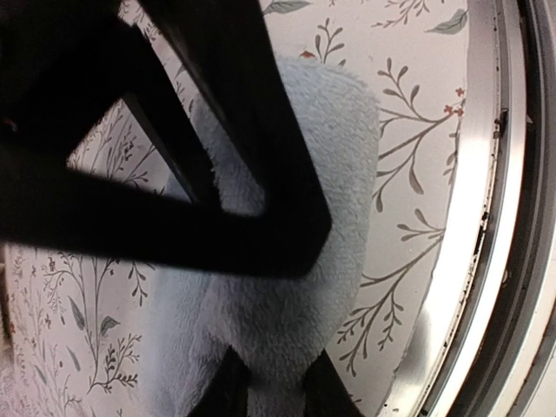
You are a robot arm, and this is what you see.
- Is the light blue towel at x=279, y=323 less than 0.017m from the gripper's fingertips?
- Nope.
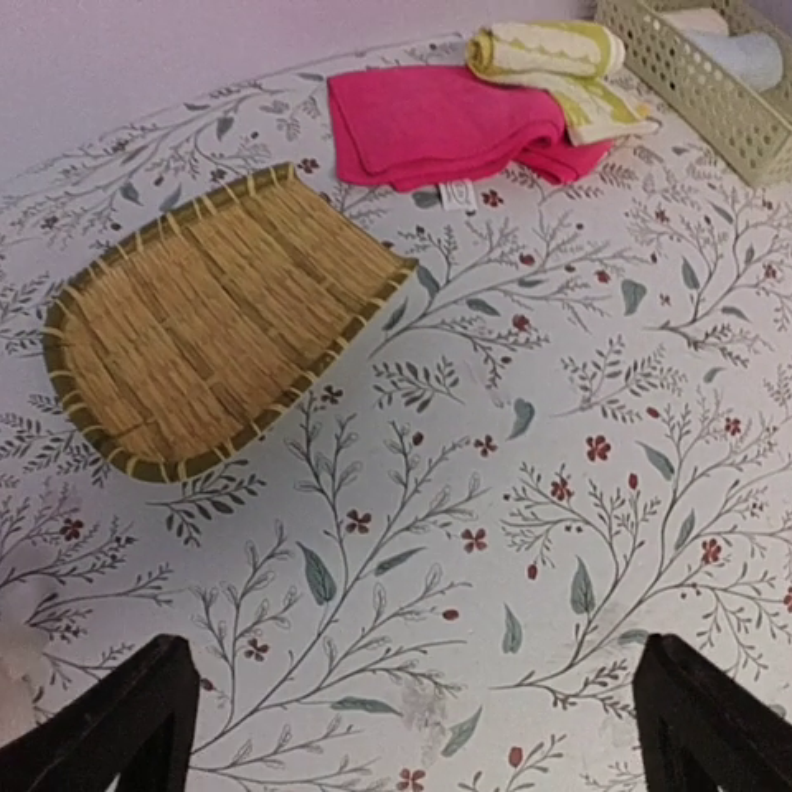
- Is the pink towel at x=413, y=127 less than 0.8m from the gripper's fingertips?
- Yep.
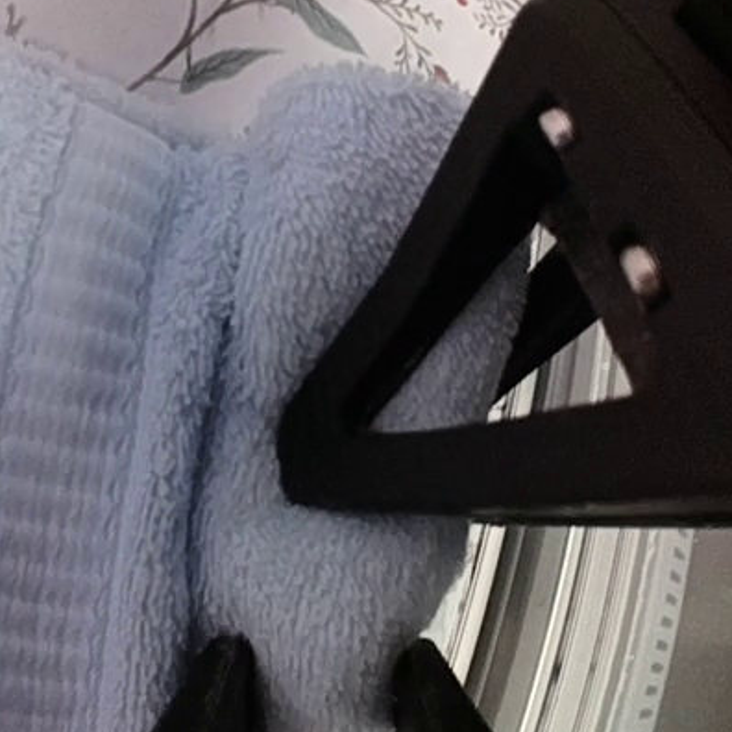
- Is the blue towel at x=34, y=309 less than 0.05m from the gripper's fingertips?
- Nope.
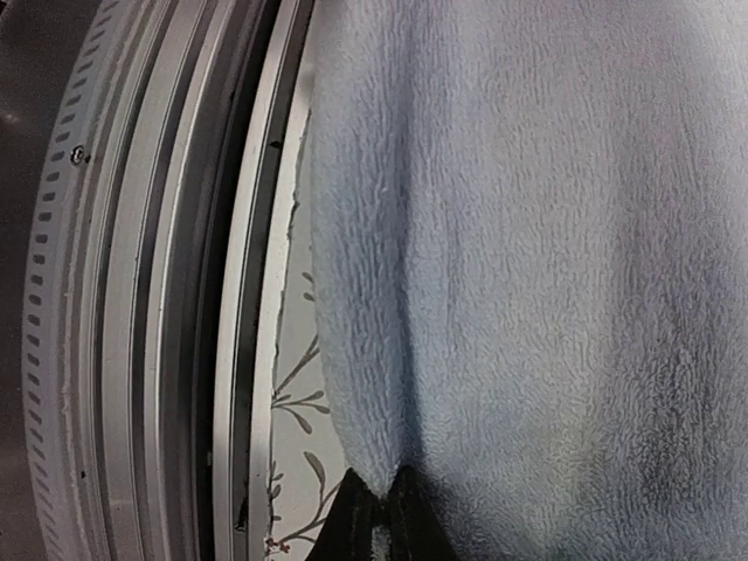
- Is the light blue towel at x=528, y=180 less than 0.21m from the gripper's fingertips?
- Yep.
